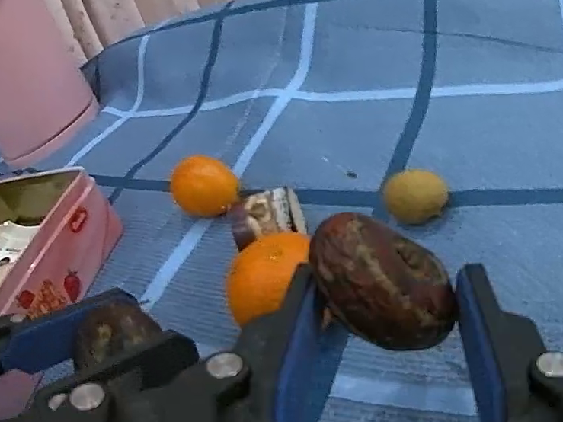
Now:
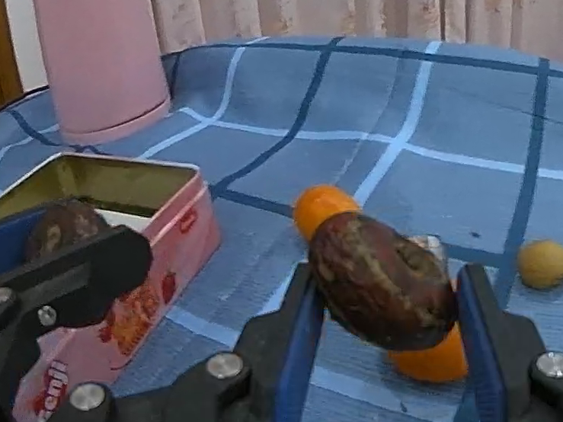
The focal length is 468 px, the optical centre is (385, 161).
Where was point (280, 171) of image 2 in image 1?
[179, 148]
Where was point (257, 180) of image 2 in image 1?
[158, 164]
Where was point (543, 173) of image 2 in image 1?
[439, 92]
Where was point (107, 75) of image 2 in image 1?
[27, 98]
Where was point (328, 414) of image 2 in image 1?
hidden
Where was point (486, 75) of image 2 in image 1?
[372, 2]
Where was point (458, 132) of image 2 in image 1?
[347, 68]
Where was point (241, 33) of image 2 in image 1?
[180, 15]
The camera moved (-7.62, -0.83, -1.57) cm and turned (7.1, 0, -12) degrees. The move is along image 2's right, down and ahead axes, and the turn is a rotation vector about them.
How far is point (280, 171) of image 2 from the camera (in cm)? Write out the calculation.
In image 1: (179, 148)
Lens distortion: too large to triangulate
Depth by eye ≈ 35.2 cm
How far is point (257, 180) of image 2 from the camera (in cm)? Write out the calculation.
In image 1: (158, 164)
Lens distortion: too large to triangulate
Depth by eye ≈ 34.0 cm
